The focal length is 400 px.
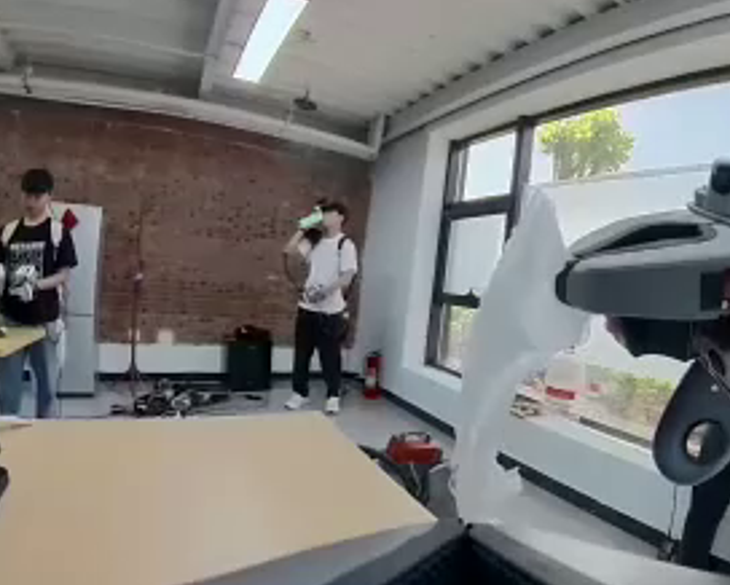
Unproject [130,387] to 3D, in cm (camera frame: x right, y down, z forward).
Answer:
(-217.8, 82.2, 355.8)

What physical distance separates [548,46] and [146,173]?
352.8 cm

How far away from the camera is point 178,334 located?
3963mm

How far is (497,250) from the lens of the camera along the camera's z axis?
10.493 feet

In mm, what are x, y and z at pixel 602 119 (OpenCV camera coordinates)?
(1547, -1226, 2347)

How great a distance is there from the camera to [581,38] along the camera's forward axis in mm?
2025

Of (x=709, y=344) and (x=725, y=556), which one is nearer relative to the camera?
(x=709, y=344)

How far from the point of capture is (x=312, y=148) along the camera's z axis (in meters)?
4.35

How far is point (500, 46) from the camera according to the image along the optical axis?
256.5 centimetres

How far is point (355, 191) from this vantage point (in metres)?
4.59

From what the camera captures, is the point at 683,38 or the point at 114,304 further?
the point at 114,304

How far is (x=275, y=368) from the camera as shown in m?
4.37

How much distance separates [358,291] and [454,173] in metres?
1.72

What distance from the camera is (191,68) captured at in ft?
11.39

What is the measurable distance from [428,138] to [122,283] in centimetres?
314.3

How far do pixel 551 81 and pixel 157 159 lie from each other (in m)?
3.44

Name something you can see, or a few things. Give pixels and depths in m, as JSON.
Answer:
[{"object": "tissue", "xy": [511, 355], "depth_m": 0.173}]

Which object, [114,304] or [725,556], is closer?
[725,556]
